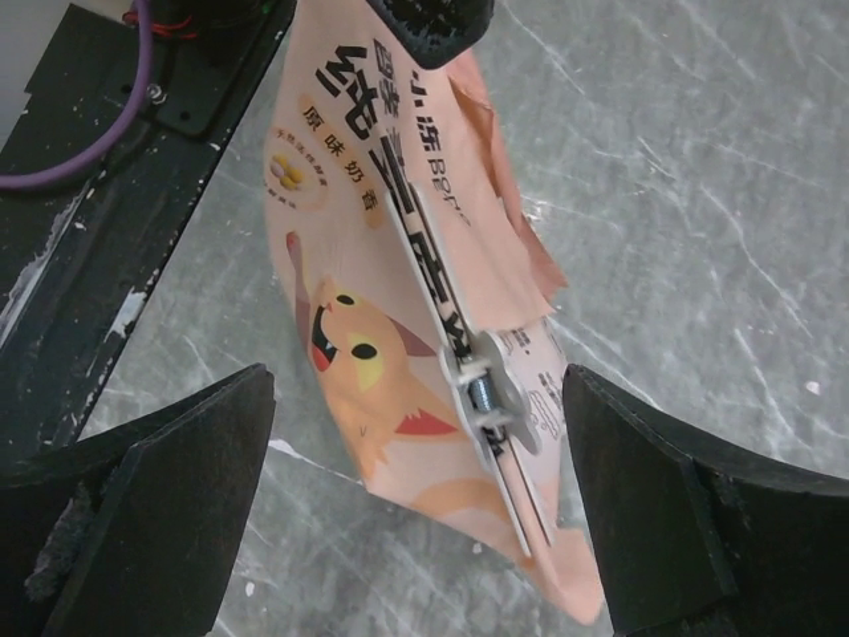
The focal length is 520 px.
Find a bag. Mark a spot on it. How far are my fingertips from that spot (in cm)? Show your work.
Where the fingertips would meet: at (415, 380), depth ≈ 14.9 cm
Bag: at (358, 105), depth ≈ 17.8 cm
Ahead = object depth − fingertip depth = 17.8 − 14.9 = 2.9 cm
Right of the fingertips ≈ -2.1 cm
Down from the fingertips ≈ -9.0 cm
Straight-line distance = √(ahead² + right² + down²) = √(2.9² + (-2.1)² + (-9.0)²) = 9.7 cm
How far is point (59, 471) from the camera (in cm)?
7.5
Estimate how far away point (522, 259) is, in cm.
25.5
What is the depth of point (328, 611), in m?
0.32
